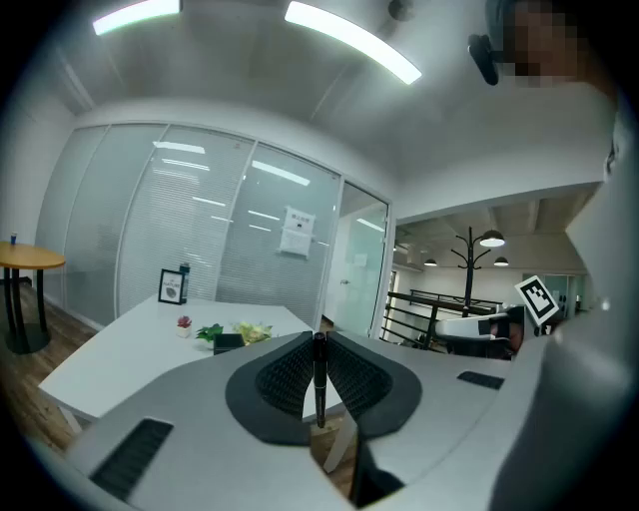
1. So how far away from us is the black marker at column 320, row 377 in this picture? Reply in plain English.
The distance between the camera and the black marker at column 320, row 377 comes out to 0.10 metres.
2. Which is closer to where the photo was taken from, the spot at column 231, row 247 or the spot at column 364, row 297? Reply in plain English.
Comparing the spot at column 231, row 247 and the spot at column 364, row 297, the smaller distance from the camera belongs to the spot at column 231, row 247.
3. Camera-to-spot at column 274, row 226 range? Reply in plain English.
In camera coordinates, the spot at column 274, row 226 has a depth of 1.47 metres.
4. Is the spot at column 231, row 226 nearer than 3 metres to the camera or not? Reply YES or NO.
YES
5. I want to know how far the spot at column 297, row 265 is from the camera. Reply in plain English.
The distance between the lens and the spot at column 297, row 265 is 1.56 metres.
